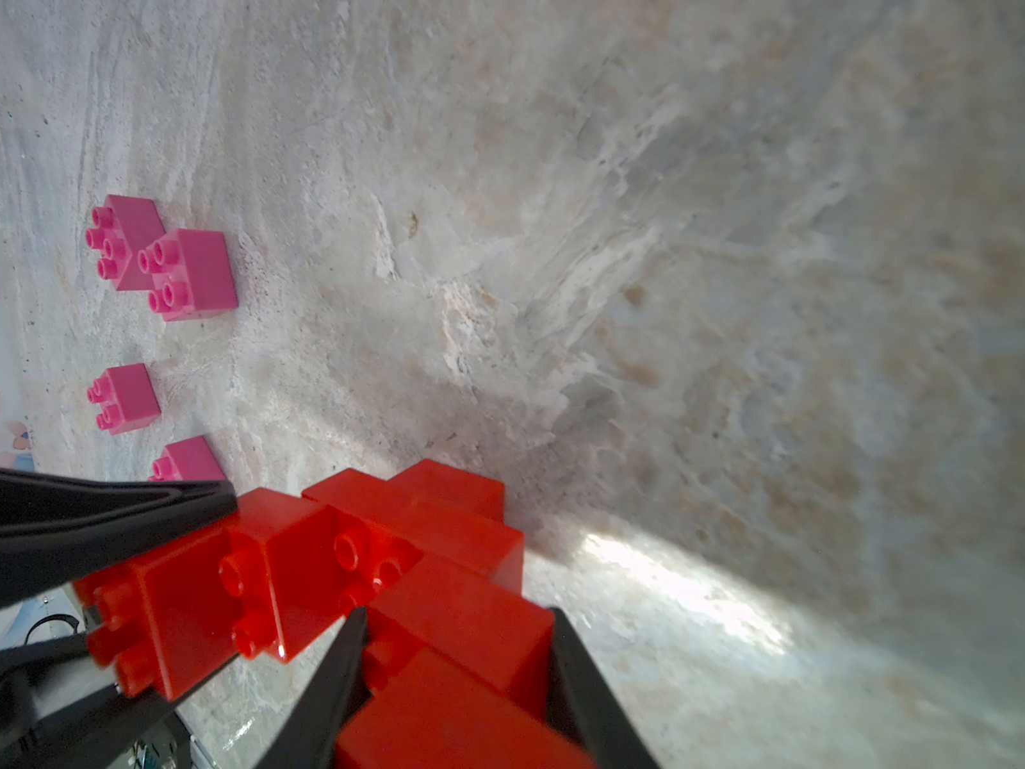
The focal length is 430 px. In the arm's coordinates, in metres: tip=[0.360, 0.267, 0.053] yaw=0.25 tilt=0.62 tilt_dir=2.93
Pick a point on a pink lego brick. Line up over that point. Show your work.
Pink lego brick: pixel (125, 396)
Going straight down, the gripper lands at: (544, 545)
Gap right in the picture ≈ -0.257 m
Gap up in the picture ≈ 0.011 m
Picture right, in the arm's axes = (cos(yaw), sin(yaw)) = (cos(0.25), sin(0.25)) = (0.969, 0.247)
Picture up, in the arm's axes = (-sin(yaw), cos(yaw)) = (-0.247, 0.969)
Move = gap right × picture right + gap up × picture up = -0.257 × (0.969, 0.247) + 0.011 × (-0.247, 0.969) = (-0.252, -0.053) m
New position = tip + move = (0.360, 0.267) + (-0.252, -0.053) = (0.108, 0.214) m
Length of the move = √((-0.252)² + (-0.053)²) = 0.258 m
Lined up before the move (within 0.02 m)? 0.258 ≥ 0.02, so no
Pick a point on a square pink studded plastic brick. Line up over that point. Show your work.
Square pink studded plastic brick: pixel (184, 260)
Going straight down, the gripper lands at: (544, 545)
Gap right in the picture ≈ -0.151 m
Gap up in the picture ≈ 0.079 m
Picture right, in the arm's axes = (cos(yaw), sin(yaw)) = (cos(0.25), sin(0.25)) = (0.969, 0.247)
Picture up, in the arm's axes = (-sin(yaw), cos(yaw)) = (-0.247, 0.969)
Move = gap right × picture right + gap up × picture up = -0.151 × (0.969, 0.247) + 0.079 × (-0.247, 0.969) = (-0.166, 0.039) m
New position = tip + move = (0.360, 0.267) + (-0.166, 0.039) = (0.194, 0.306) m
Length of the move = √((-0.166)² + 0.039²) = 0.171 m
Lined up before the move (within 0.02 m)? 0.171 ≥ 0.02, so no
